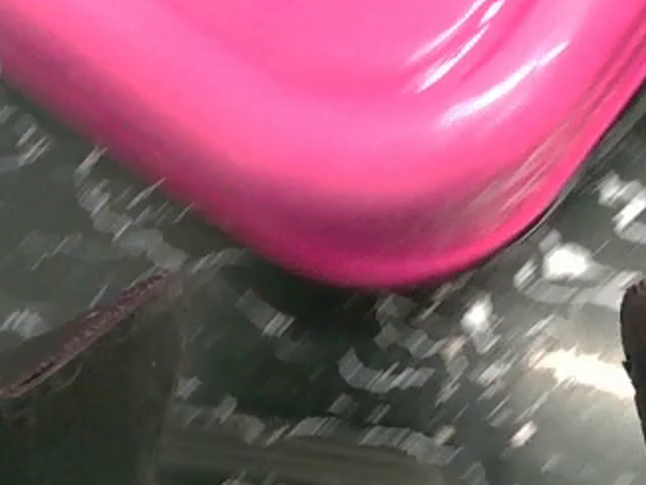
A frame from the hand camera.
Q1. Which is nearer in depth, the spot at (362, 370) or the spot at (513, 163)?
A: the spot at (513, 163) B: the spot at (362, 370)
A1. A

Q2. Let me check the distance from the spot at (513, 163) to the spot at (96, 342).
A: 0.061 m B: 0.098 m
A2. B

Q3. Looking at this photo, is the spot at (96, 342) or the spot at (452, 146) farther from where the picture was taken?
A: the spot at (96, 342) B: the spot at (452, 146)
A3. B

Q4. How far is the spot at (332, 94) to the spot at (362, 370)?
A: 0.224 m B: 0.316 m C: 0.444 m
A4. A

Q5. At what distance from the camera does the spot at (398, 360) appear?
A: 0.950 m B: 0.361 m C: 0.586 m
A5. B

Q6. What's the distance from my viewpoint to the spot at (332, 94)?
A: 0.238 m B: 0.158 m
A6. B

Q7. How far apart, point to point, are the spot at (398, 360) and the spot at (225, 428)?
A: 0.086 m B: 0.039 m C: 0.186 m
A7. A

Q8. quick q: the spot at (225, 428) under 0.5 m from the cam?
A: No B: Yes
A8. B

